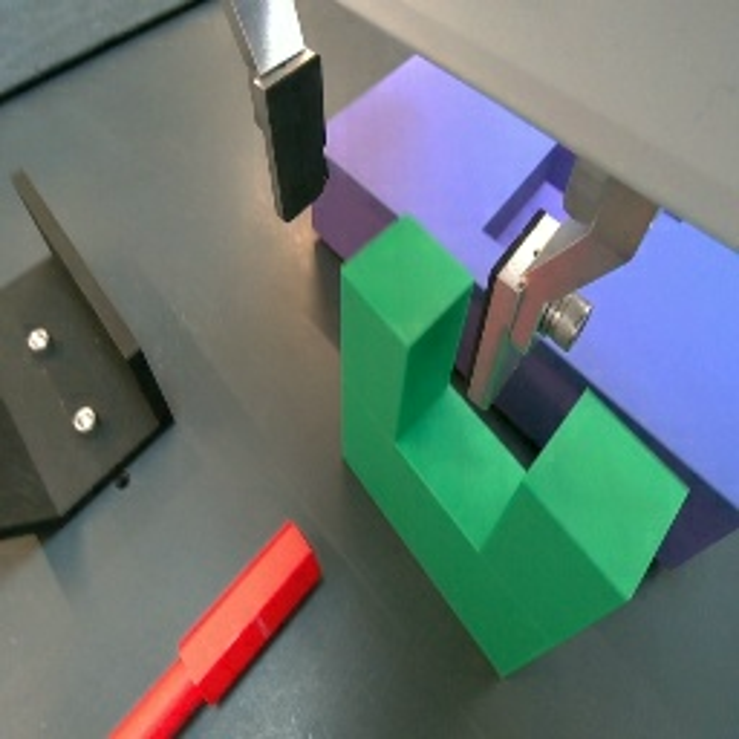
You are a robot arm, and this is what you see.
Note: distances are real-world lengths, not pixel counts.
Prompt: Could you work out the distance between the point at (36, 235) and the point at (59, 428)?
Response: 11.9 cm

Prompt: Judge whether the point at (445, 353) lies more than 28 cm away from the camera.
Response: no

Prompt: Along the viewing direction, how far away is the point at (36, 235)?
Response: 27.8 cm

Prompt: The point at (59, 428) is how far from the camera?
Response: 21.5 cm

Prompt: the point at (665, 564) further than 50 cm from cam
Response: no

Prompt: So how far away from us is the point at (382, 99) in this picture?
Response: 25.6 cm

Prompt: How far does the point at (434, 674) lie from the point of view of this shot?
Response: 18.1 cm

